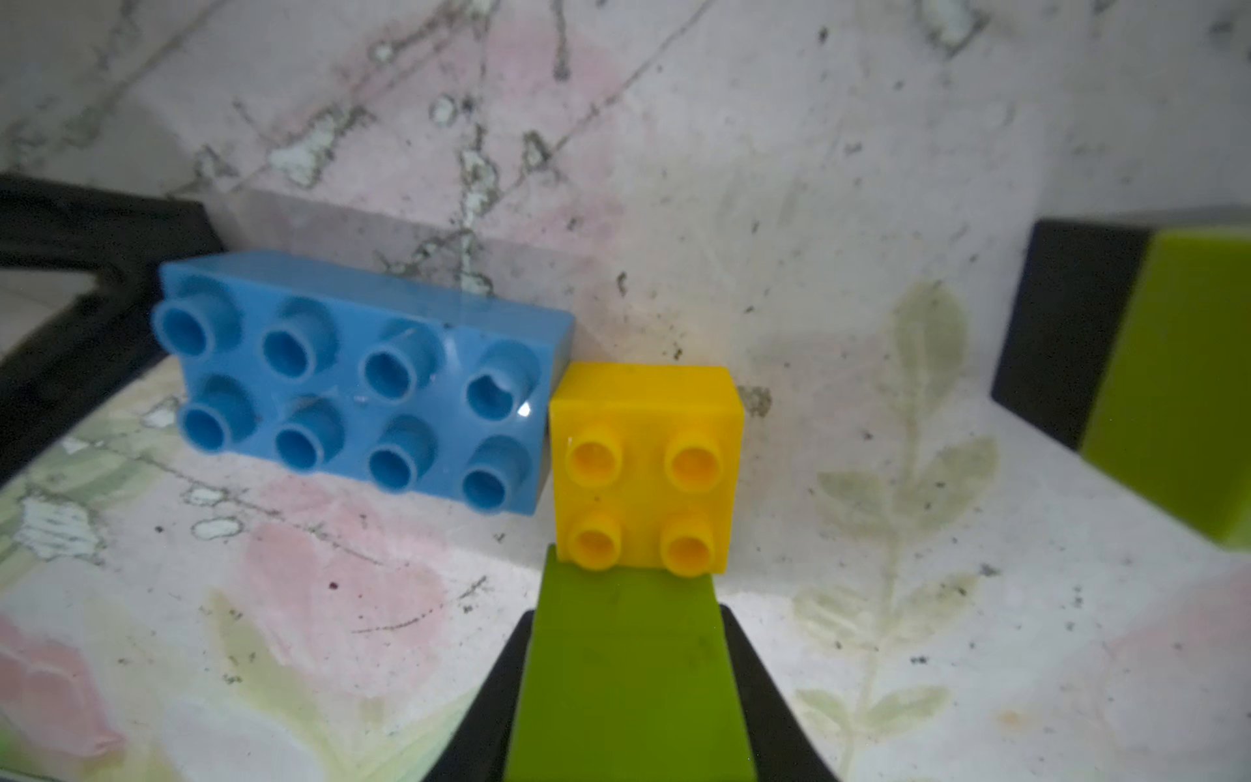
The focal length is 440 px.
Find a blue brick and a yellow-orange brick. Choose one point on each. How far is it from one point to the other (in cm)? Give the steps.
Blue brick: pixel (362, 376), depth: about 6.9 cm
Yellow-orange brick: pixel (645, 425), depth: about 7.3 cm
Offset in the image plane: about 4.6 cm
Depth offset = 7.3 - 6.9 = 0.4 cm
Straight-line distance = sqrt(offset in the image plane^2 + depth offset^2) = sqrt(4.6^2 + 0.4^2) = 4.6 cm
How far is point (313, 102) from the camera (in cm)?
7.7
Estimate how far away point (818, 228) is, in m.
0.08
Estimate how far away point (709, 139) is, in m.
0.07
